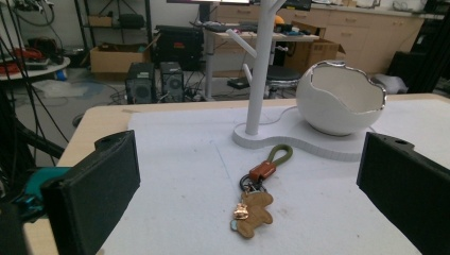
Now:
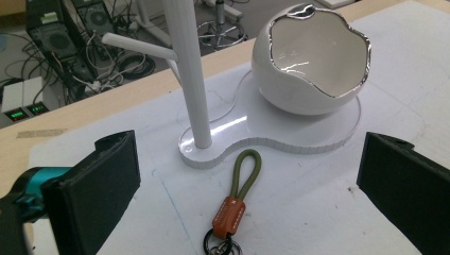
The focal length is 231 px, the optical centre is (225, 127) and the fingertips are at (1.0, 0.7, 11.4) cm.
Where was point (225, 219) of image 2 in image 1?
[260, 169]
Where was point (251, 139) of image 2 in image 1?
[287, 138]
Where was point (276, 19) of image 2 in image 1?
[318, 64]
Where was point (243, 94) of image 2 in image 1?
[285, 117]
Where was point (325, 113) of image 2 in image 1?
[348, 133]
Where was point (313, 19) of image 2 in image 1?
[345, 72]
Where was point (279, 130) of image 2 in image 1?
[311, 138]
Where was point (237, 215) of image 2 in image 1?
[269, 169]
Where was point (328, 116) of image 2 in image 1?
[351, 139]
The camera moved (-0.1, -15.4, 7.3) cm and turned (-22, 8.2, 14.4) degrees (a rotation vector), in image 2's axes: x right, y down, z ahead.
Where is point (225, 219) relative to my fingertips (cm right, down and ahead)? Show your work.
Same point in image 1: (260, 169)
Lens distortion: small
Without the rotation = (260, 169) rotated by (22, -8.2, -14.4) degrees = (225, 74)
Disparity in y = 74 - 219 = -145 px
Pixels from centre = 74 - 127 = -53 px
Depth = (focal length * move down - pixels from centre * move ahead) / disparity = (231 * (-15.4) - (-53) * 7.3) / (-145) = (-3557.4 - (-386.9)) / (-145) = -3170.5 / (-145) = 21.9 cm
Right of the camera = (x - centre x) * depth / focal length = (225 - 225) * 21.9 / 231 = 0.0 cm
Down from the camera = (y - centre y) * depth / focal length = (219 - 127) * 21.9 / 231 = 8.7 cm
Offset = (right, down, depth) - fingertips = (0.0, 8.7, 21.9) - (1.0, 0.7, 11.4) = (-1.0, 8.0, 10.5) cm
Is that point where the fingertips would close? no
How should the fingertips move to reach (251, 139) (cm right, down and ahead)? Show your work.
Same point in image 1: (287, 138)
Lens distortion: small
Without the rotation = (287, 138) rotated by (22, -8.2, -14.4) degrees = (245, 35)
Disparity in y = 35 - 139 = -104 px
Pixels from centre = 35 - 127 = -92 px
Depth = (focal length * move down - pixels from centre * move ahead) / disparity = (231 * (-15.4) - (-92) * 7.3) / (-104) = (-3557.4 - (-671.6)) / (-104) = -2885.8 / (-104) = 27.7 cm
Right of the camera = (x - centre x) * depth / focal length = (251 - 225) * 27.7 / 231 = 3.1 cm
Down from the camera = (y - centre y) * depth / focal length = (139 - 127) * 27.7 / 231 = 1.4 cm
Offset = (right, down, depth) - fingertips = (3.1, 1.4, 27.7) - (1.0, 0.7, 11.4) = (2.1, 0.7, 16.3) cm
Is that point where the fingertips would close? no
